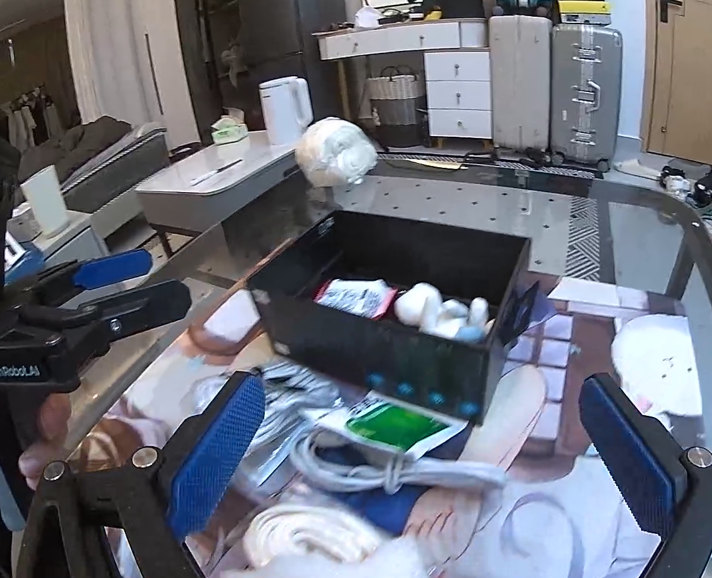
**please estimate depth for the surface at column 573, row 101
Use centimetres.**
143 cm

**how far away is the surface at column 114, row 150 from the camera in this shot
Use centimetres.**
153 cm

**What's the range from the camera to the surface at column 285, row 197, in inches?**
24 in

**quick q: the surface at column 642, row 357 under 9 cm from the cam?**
no

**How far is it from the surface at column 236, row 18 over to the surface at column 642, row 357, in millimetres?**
2890 mm

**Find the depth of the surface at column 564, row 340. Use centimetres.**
26 cm

